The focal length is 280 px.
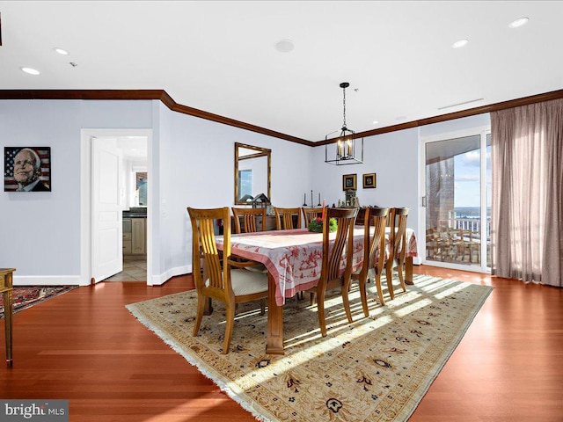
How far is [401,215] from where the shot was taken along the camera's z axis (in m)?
3.28

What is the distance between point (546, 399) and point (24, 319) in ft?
12.5

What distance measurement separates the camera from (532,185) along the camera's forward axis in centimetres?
378

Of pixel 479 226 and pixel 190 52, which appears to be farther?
pixel 479 226

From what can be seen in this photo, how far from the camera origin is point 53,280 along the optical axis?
362cm

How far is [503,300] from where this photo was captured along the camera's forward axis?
3.06 metres

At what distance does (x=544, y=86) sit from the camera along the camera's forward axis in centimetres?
347

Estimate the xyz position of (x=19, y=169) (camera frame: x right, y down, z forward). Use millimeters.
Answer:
(-3320, -530, 3580)

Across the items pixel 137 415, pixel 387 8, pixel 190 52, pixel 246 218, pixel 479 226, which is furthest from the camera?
pixel 479 226

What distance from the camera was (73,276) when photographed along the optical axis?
365 centimetres

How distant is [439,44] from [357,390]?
290cm

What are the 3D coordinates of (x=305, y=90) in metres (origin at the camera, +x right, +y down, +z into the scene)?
(0.31, -1.55, 3.62)

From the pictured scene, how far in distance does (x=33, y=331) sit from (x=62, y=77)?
2738mm

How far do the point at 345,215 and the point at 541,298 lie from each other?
2.72m

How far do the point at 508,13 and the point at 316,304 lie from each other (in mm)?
2915

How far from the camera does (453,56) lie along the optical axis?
2795mm

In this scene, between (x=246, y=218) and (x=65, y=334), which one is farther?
(x=246, y=218)

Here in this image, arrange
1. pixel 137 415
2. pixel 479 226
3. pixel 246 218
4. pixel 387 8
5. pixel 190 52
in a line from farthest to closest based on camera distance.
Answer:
pixel 479 226 > pixel 246 218 > pixel 190 52 > pixel 387 8 > pixel 137 415

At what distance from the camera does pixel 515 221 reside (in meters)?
3.93

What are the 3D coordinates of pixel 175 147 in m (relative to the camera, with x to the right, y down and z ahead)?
(-1.55, -0.93, 4.14)

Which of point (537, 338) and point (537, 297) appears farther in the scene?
point (537, 297)

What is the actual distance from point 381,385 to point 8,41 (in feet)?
13.2

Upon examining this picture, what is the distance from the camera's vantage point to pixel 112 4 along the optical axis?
207 centimetres
